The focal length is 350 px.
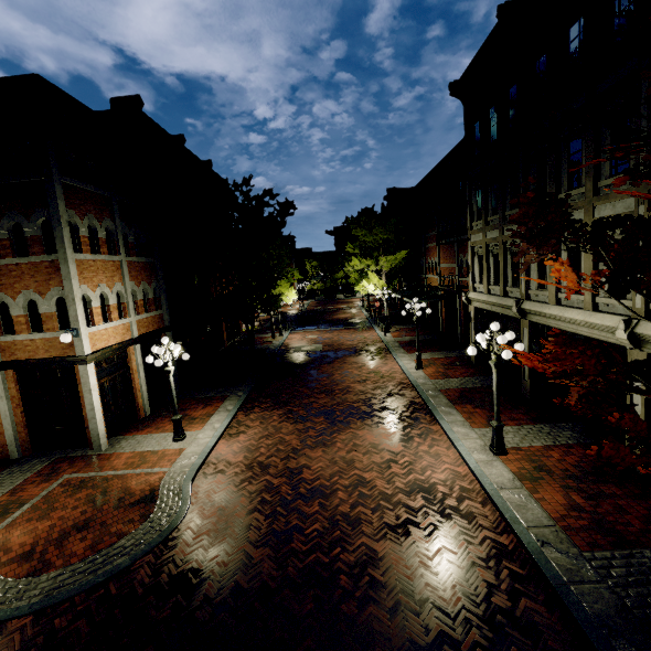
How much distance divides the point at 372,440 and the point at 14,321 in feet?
40.9

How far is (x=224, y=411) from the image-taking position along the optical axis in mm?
14864

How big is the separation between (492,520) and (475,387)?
800cm

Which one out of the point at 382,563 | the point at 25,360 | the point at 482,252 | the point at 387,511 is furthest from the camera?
the point at 482,252

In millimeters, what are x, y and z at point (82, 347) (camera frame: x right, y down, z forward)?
(-8009, 698, 11552)

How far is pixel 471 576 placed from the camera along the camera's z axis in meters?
6.48

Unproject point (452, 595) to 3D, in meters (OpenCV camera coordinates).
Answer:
(2.16, 4.57, 6.15)

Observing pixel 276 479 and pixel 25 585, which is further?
pixel 276 479

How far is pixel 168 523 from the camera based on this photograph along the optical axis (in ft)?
27.7

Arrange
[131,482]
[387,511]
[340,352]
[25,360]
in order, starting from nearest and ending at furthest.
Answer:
[387,511] → [131,482] → [25,360] → [340,352]

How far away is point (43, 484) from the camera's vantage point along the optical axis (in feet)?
34.2

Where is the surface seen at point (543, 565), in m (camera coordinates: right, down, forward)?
(3.84, 4.22, 6.40)

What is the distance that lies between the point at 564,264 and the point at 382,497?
6517mm

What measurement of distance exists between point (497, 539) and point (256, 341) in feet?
80.3

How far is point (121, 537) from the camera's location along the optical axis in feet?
26.7

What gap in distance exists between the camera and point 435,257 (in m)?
27.4

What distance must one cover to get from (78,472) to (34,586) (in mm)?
4438

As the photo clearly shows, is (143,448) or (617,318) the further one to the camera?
(143,448)

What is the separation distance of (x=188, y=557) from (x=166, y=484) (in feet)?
9.63

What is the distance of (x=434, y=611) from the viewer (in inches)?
232

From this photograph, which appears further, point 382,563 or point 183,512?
point 183,512

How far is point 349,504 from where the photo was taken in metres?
8.64

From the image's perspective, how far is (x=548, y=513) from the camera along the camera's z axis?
25.2 ft
